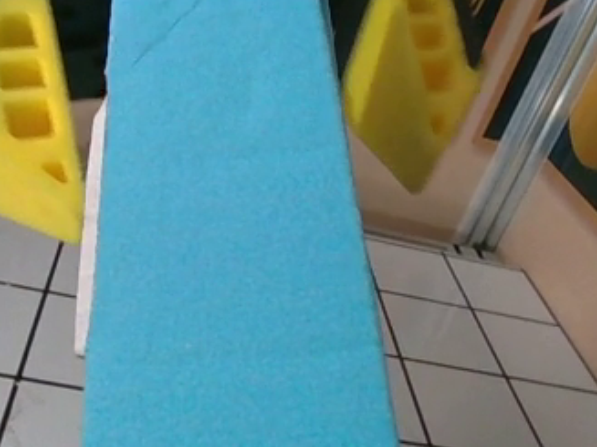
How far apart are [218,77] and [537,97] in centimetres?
80.8

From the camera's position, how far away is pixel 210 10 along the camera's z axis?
91mm

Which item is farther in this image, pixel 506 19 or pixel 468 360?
pixel 506 19

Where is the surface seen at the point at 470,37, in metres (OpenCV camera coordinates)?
(0.049, -0.054, 0.216)

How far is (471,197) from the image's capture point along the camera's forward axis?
91.0 centimetres

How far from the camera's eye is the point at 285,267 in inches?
2.80

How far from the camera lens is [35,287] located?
0.55 metres

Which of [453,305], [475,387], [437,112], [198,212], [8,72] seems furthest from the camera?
[453,305]

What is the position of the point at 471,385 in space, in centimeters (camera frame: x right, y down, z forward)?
(14.6, 13.8, 62.1)

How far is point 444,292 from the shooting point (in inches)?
29.46

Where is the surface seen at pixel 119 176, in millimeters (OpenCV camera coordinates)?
(-19, -5, 76)

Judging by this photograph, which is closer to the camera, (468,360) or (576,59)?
(468,360)

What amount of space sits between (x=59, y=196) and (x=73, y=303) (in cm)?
40.6

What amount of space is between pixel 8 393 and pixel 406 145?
352 mm

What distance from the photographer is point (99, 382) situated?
6.4 cm

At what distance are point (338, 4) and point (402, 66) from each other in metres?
0.04

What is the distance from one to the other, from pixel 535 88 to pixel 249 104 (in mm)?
811

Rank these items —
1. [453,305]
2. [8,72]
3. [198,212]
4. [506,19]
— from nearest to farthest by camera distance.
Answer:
[198,212], [8,72], [453,305], [506,19]

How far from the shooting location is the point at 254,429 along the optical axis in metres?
0.06

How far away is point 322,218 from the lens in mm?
74

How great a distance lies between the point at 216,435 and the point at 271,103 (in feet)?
0.13

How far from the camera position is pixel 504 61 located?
82.9cm

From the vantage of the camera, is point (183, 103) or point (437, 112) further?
point (437, 112)
